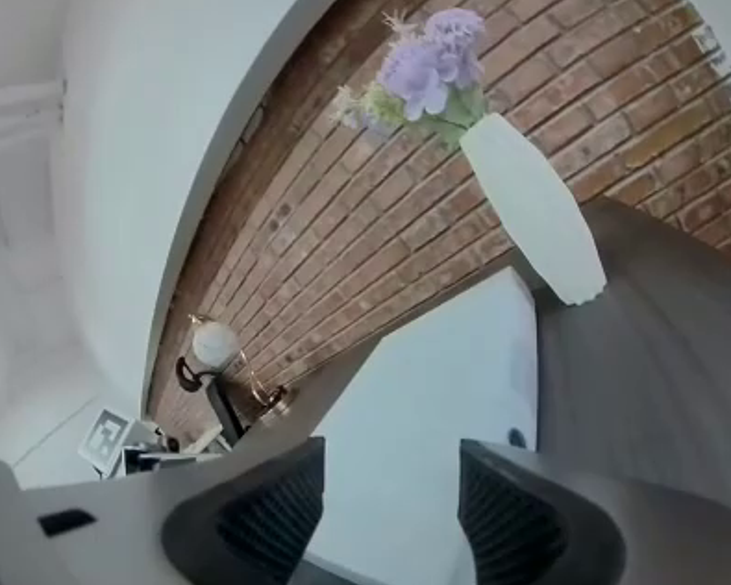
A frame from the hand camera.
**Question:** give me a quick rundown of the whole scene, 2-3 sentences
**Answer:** A gripper with two dark ridged fingers is over a dark surface, with a white boxy object between and beyond the fingers. A white vase of purple flowers stands near a brick wall. More items, including a white rounded one with a dark handle-like loop, are clustered at the lower left.

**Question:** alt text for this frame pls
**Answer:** Gripper facing white box and flower vase

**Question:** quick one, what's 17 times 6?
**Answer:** 17 times 6 is 102.

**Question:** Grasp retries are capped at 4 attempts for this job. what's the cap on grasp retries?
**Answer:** The cap is 4 attempts.

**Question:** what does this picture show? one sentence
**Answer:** It's a tilted wrist-camera view of a gripper at a white boxy object on a dark surface, with a vase of purple flowers and a brick wall behind.

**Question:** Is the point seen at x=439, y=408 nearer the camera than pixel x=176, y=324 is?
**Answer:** yes

